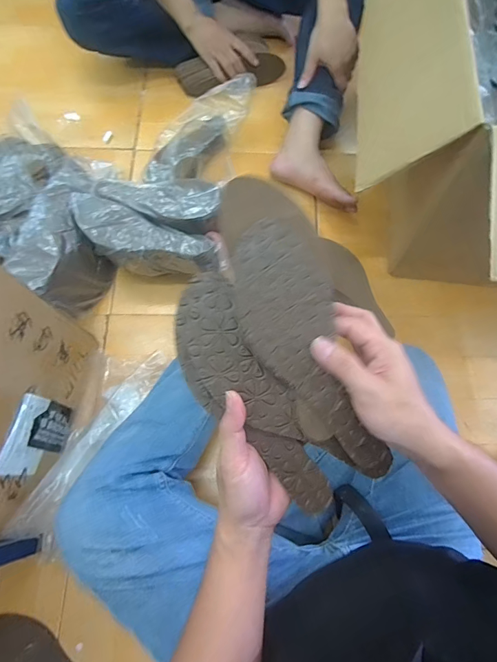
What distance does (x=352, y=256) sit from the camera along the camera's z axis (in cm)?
65.9

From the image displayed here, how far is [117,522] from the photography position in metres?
0.455

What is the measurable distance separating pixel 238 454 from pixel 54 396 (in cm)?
42.3

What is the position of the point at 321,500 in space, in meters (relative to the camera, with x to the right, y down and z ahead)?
(0.065, 0.149, 0.336)

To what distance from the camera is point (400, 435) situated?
291 mm

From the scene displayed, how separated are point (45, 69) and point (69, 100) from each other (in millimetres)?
108

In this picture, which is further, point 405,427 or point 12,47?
point 12,47

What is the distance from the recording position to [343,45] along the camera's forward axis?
735 mm

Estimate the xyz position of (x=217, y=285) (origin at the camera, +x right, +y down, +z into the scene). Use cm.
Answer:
(-2.5, -3.8, 32.9)

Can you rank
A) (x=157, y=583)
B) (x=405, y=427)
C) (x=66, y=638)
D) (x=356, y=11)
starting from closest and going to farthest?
1. (x=405, y=427)
2. (x=157, y=583)
3. (x=66, y=638)
4. (x=356, y=11)

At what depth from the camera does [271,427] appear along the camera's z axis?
1.071 feet

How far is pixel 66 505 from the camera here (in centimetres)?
46.8

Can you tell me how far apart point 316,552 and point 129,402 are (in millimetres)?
349

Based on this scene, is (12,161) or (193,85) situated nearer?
(12,161)

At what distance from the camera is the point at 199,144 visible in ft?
2.507

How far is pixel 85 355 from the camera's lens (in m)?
0.680

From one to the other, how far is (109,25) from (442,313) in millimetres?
899

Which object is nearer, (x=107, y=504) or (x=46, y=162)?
(x=107, y=504)

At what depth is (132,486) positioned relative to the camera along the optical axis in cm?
48.5

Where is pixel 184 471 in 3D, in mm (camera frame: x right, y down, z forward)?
(-85, 193, 536)

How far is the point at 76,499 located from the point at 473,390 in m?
0.653

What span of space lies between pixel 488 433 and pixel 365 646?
52.2cm

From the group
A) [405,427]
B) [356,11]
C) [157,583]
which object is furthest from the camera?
[356,11]
